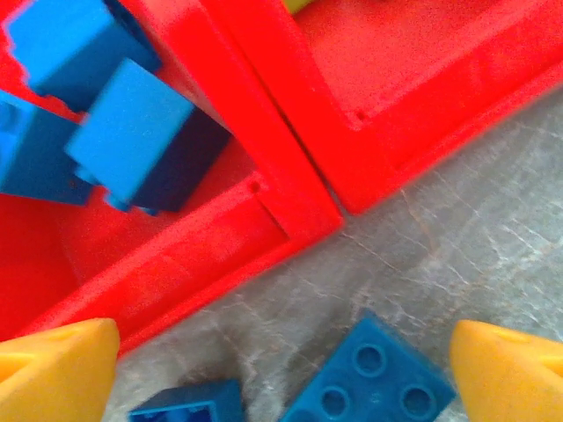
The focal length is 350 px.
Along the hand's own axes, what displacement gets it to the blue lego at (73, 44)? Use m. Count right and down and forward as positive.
(-0.075, -0.072, 0.065)
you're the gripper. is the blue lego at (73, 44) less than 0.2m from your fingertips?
Yes.
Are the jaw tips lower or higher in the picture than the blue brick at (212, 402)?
Higher.
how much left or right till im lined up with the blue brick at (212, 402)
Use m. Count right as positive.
-0.023
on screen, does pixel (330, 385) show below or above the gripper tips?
Below.
